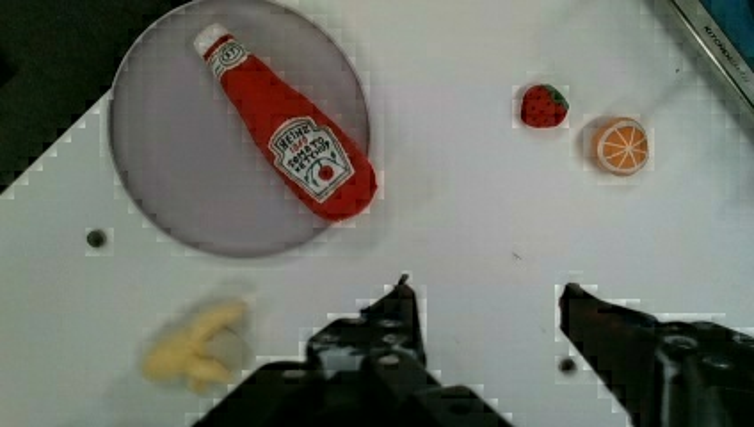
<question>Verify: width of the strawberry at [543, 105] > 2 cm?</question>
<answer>yep</answer>
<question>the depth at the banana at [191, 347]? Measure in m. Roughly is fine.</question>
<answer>Looks like 0.52 m.</answer>
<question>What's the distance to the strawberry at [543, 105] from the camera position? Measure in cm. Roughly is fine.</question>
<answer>The camera is 54 cm from the strawberry at [543, 105].</answer>
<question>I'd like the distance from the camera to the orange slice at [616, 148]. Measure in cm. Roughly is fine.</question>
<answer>I'd say 53 cm.</answer>
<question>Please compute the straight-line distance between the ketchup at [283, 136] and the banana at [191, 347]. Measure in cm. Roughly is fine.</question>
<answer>22 cm or so.</answer>
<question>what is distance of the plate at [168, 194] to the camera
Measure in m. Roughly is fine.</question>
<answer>The plate at [168, 194] sits about 0.51 m away.</answer>
